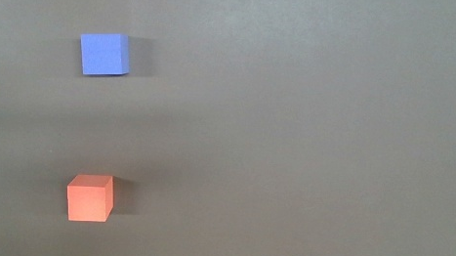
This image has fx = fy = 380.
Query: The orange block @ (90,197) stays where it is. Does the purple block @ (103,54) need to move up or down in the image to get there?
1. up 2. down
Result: 2
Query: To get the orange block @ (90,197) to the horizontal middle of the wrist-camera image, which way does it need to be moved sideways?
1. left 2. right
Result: 2
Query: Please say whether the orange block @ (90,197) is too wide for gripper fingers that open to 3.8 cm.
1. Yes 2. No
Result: 1
